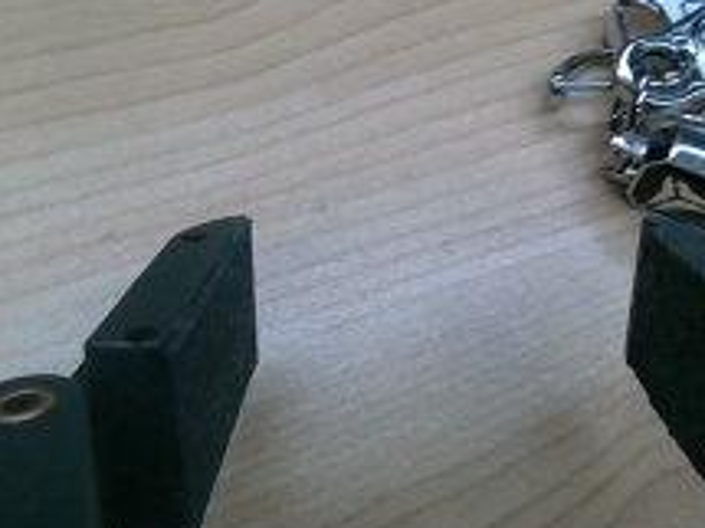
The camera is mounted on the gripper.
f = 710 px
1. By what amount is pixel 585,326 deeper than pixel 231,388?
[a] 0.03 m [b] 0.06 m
[a] 0.03 m
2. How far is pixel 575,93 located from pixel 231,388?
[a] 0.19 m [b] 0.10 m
[b] 0.10 m
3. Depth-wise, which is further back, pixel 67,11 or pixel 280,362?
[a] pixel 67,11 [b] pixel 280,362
[a] pixel 67,11
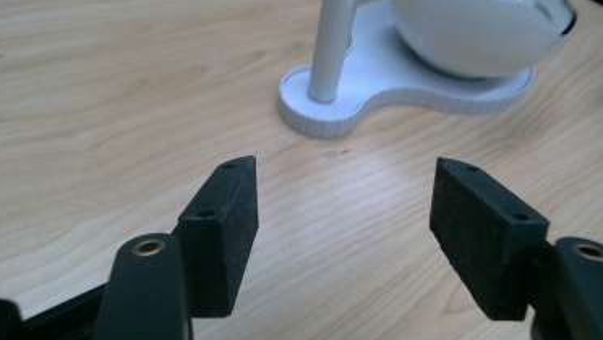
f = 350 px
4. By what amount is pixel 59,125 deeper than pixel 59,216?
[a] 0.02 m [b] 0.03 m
[b] 0.03 m
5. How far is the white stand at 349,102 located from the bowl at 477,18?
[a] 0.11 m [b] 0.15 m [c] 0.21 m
[a] 0.11 m
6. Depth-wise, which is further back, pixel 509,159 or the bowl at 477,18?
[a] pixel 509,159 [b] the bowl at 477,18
[a] pixel 509,159
